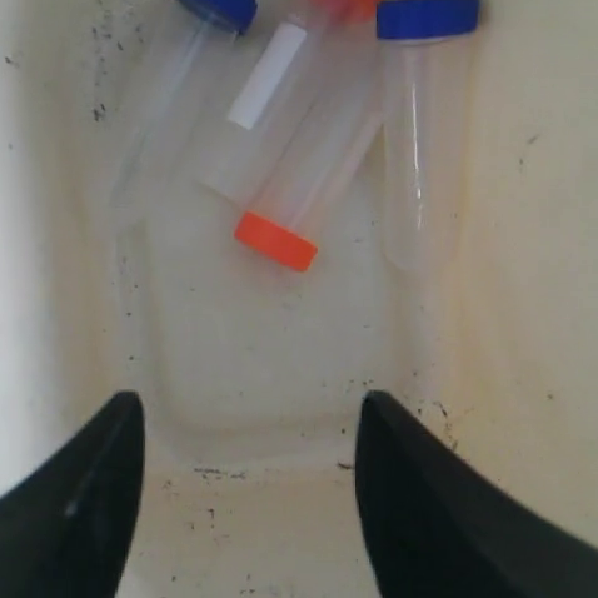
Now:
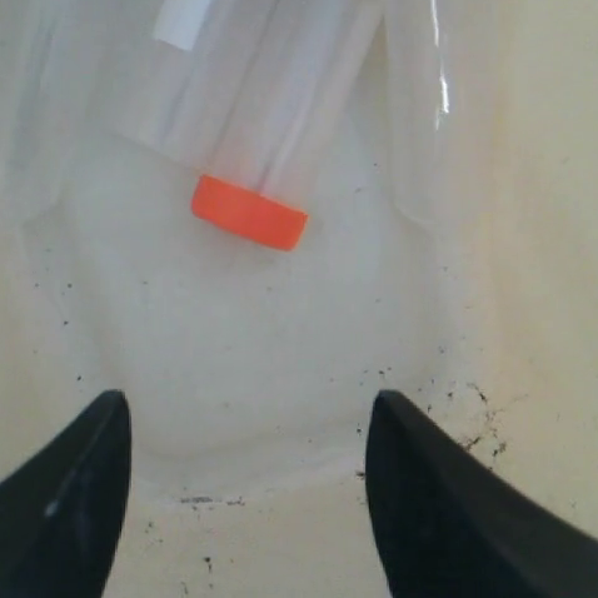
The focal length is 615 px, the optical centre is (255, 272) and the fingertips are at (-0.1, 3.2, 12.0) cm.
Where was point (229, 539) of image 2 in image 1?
[230, 504]
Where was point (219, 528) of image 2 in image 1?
[223, 494]
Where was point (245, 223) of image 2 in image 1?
[272, 248]
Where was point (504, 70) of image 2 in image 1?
[464, 160]
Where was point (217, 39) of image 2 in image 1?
[270, 123]
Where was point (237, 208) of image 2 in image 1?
[268, 236]
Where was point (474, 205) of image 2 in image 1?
[443, 259]
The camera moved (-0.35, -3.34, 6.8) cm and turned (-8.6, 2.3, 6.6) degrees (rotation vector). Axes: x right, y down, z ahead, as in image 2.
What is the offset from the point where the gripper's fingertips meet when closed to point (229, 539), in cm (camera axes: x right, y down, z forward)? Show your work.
Same point in image 1: (230, 504)
Lens distortion: small
Corrected for the turn = (230, 504) rotated by (8.6, -2.3, -6.6) degrees = (227, 407)
Shift in y = 407 − 539 = -132 px
Pixels from centre = 407 − 272 = 135 px
Depth = (focal length × move down − pixels from centre × move ahead) / shift = (615 × (-3.34) − 135 × 6.8) / (-132) = (-2054.1 − 918) / (-132) = -2972.1 / (-132) = 22.5 cm
Right of the camera = (x − centre x) × depth / focal length = (229 − 255) × 22.5 / 615 = -1.0 cm
Down from the camera = (y − centre y) × depth / focal length = (539 − 272) × 22.5 / 615 = 9.8 cm
Offset = (right, down, depth) − fingertips = (-1.0, 9.8, 22.5) − (-0.1, 3.2, 12.0) = (-0.9, 6.6, 10.5) cm
If I closed now, would that point be between the fingertips? no
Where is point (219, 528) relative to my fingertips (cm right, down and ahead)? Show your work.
Same point in image 1: (223, 494)
Lens distortion: small
Corrected for the turn = (223, 494) rotated by (8.6, -2.3, -6.6) degrees = (220, 398)
Shift in y = 398 − 528 = -130 px
Pixels from centre = 398 − 272 = 126 px
Depth = (focal length × move down − pixels from centre × move ahead) / shift = (615 × (-3.34) − 126 × 6.8) / (-130) = (-2054.1 − 856.8) / (-130) = -2910.9 / (-130) = 22.4 cm
Right of the camera = (x − centre x) × depth / focal length = (219 − 255) × 22.4 / 615 = -1.3 cm
Down from the camera = (y − centre y) × depth / focal length = (528 − 272) × 22.4 / 615 = 9.3 cm
Offset = (right, down, depth) − fingertips = (-1.3, 9.3, 22.4) − (-0.1, 3.2, 12.0) = (-1.2, 6.1, 10.4) cm
If I closed now, would that point be between the fingertips? no
